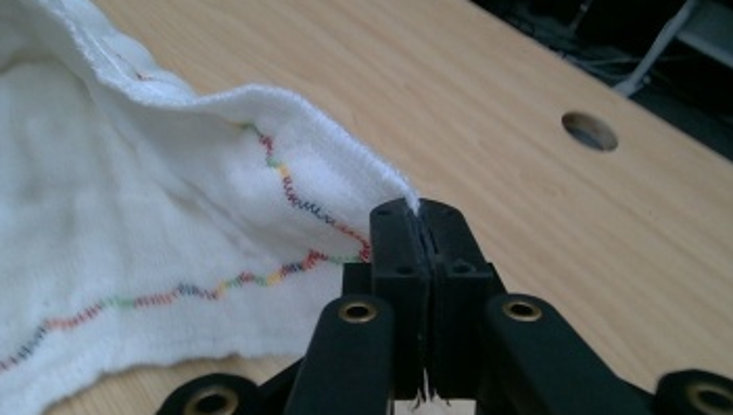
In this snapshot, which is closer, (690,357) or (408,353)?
(408,353)

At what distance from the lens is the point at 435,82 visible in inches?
14.56

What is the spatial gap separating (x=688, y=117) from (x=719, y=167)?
5.675 ft

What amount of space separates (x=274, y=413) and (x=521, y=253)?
0.766ft

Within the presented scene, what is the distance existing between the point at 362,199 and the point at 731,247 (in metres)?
0.320

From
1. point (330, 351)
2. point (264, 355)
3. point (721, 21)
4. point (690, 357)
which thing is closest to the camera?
point (330, 351)

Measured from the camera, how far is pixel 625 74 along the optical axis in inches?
72.00

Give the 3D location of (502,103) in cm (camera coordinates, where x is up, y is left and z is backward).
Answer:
(8.6, -11.2, -37.1)

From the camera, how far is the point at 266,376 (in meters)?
0.193

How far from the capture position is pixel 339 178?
5.14 inches

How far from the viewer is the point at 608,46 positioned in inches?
76.01

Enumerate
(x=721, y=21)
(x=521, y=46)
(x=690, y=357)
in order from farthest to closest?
(x=721, y=21) → (x=521, y=46) → (x=690, y=357)

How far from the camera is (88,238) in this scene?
0.670 feet

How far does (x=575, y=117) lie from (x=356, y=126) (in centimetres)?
20.0

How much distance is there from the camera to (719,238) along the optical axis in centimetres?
31.5

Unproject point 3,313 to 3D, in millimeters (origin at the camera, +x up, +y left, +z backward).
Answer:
(-43, 147, -186)

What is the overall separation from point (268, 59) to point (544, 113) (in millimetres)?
227

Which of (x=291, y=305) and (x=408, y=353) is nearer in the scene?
(x=408, y=353)

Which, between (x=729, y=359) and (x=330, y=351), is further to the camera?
(x=729, y=359)

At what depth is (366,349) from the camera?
0.062 m

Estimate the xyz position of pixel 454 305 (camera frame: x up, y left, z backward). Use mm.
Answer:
(-17, -15, -77)

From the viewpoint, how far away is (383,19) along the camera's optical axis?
421 millimetres

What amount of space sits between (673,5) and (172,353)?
2.133 metres
